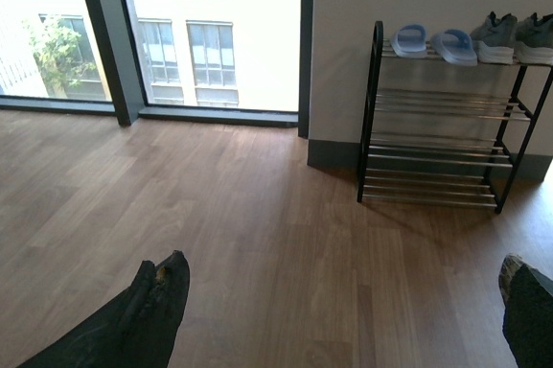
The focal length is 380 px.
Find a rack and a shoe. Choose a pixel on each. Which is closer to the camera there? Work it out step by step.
Rack: pixel (482, 159), depth ≈ 130.3 cm
Shoe: pixel (493, 37), depth ≈ 98.4 cm
Depths: 98.4 < 130.3
Closer: shoe
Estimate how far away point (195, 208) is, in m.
1.18
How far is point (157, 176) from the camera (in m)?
1.33
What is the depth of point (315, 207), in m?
1.18
